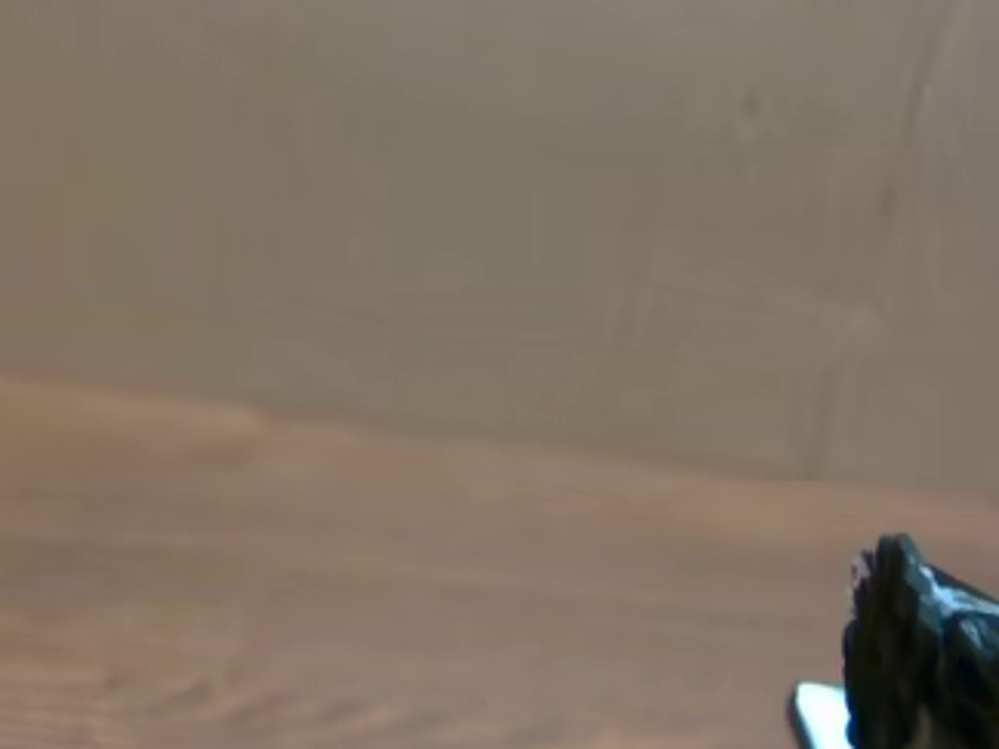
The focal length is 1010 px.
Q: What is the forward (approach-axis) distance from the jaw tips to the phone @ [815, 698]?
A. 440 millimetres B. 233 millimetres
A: B
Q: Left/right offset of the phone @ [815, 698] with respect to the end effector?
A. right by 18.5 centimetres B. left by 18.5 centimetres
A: A
